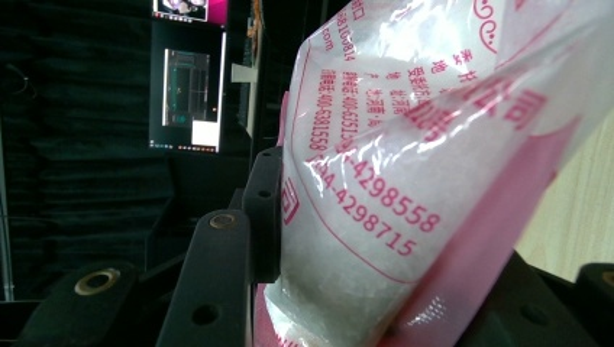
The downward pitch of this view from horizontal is 20 degrees.
